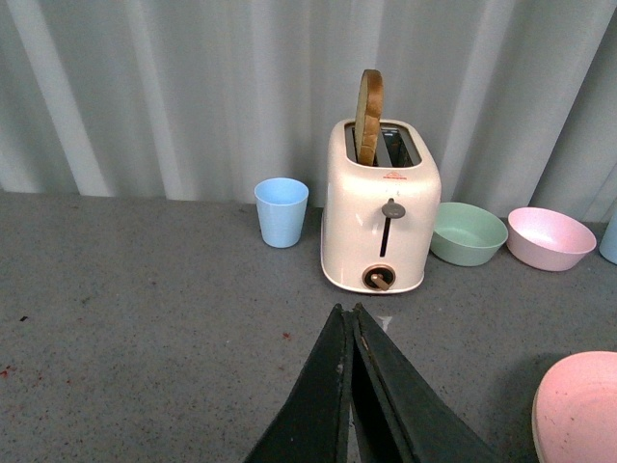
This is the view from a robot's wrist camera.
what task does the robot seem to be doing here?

It looks like a toy kitchen task, probably involving the bread and the toaster, though nothing shows exactly which step.

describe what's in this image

A dark gripper points over a speckled grey surface toward a cream toaster with a slice of bread sticking out, with blue, green and pink cups or bowls behind it, a pink round dish at the lower right and a grey curtain at the back.

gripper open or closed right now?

The gripper looks closed, with its dark fingers meeting at the tip.

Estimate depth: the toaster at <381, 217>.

16.8 inches.

